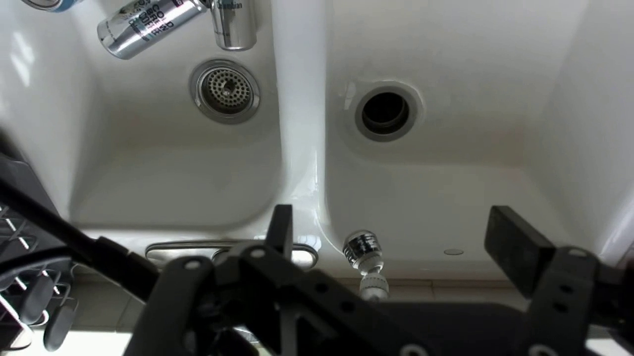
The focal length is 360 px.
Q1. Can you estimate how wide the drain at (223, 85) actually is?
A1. 112mm

